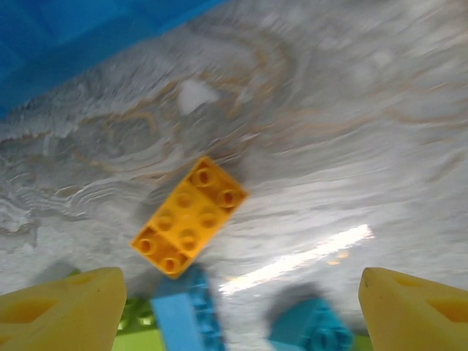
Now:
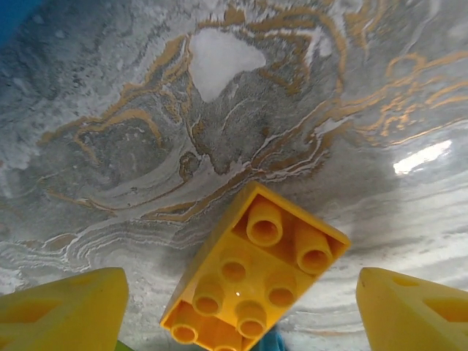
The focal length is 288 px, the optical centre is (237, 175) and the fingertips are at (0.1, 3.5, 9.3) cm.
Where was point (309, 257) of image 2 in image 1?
[226, 198]
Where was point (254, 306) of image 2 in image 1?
[191, 232]
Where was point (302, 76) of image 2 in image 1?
[235, 109]
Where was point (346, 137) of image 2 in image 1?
[256, 144]
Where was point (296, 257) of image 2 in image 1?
[218, 198]
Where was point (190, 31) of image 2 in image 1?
[182, 78]
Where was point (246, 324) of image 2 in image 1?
[185, 244]
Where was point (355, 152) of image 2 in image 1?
[260, 153]
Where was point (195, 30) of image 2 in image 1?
[185, 78]
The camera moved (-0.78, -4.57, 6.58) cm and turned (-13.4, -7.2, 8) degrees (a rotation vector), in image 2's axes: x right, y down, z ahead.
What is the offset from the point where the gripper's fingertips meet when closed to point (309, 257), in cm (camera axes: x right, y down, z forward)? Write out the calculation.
Same point in image 1: (226, 198)
Lens distortion: small
With the camera's turn undone = (226, 198) rotated by (13.4, 7.2, -8) degrees = (261, 129)
Parallax in y = 129 − 257 = -128 px
Pixels from centre = 129 − 175 = -46 px
Depth = (focal length × move down − pixels from centre × move ahead) ÷ parallax = (288 × (-4.57) − (-46) × 6.58) ÷ (-128) = (-1316.16 − (-302.68)) ÷ (-128) = -1013.48 ÷ (-128) = 7.9 cm
Right of the camera = (x − centre x) × depth ÷ focal length = (309 − 237) × 7.9 ÷ 288 = 2.0 cm
Down from the camera = (y − centre y) × depth ÷ focal length = (257 − 175) × 7.9 ÷ 288 = 2.2 cm
Offset = (right, down, depth) − fingertips = (2.0, 2.2, 7.9) − (0.1, 3.5, 9.3) = (1.9, -1.3, -1.4) cm
Is that point where the fingertips would close? maybe
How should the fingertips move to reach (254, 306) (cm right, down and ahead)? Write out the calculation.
Same point in image 1: (191, 232)
Lens distortion: small
With the camera's turn undone = (191, 232) rotated by (13.4, 7.2, -8) degrees = (232, 167)
Parallax in y = 167 − 306 = -139 px
Pixels from centre = 167 − 175 = -8 px
Depth = (focal length × move down − pixels from centre × move ahead) ÷ parallax = (288 × (-4.57) − (-8) × 6.58) ÷ (-139) = (-1316.16 − (-52.64)) ÷ (-139) = -1263.52 ÷ (-139) = 9.1 cm
Right of the camera = (x − centre x) × depth ÷ focal length = (254 − 237) × 9.1 ÷ 288 = 0.5 cm
Down from the camera = (y − centre y) × depth ÷ focal length = (306 − 175) × 9.1 ÷ 288 = 4.1 cm
Offset = (right, down, depth) − fingertips = (0.5, 4.1, 9.1) − (0.1, 3.5, 9.3) = (0.4, 0.6, -0.2) cm
Is that point where the fingertips would close? yes
